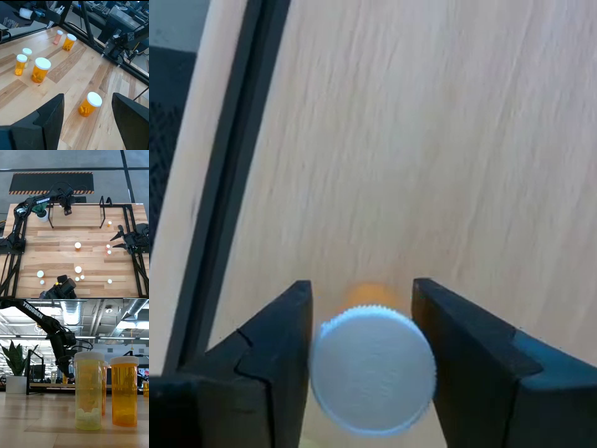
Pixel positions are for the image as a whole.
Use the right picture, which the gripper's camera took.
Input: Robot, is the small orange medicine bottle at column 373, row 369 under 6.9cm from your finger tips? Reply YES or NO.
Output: YES
